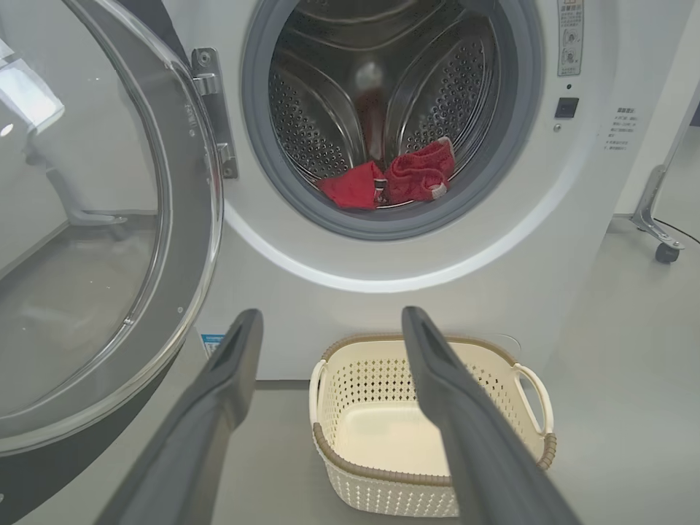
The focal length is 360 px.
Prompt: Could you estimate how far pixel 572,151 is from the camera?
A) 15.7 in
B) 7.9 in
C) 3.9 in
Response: A) 15.7 in

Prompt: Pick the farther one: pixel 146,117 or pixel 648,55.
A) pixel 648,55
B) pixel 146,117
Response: A) pixel 648,55

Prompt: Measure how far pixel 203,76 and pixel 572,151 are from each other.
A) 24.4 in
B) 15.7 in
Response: B) 15.7 in

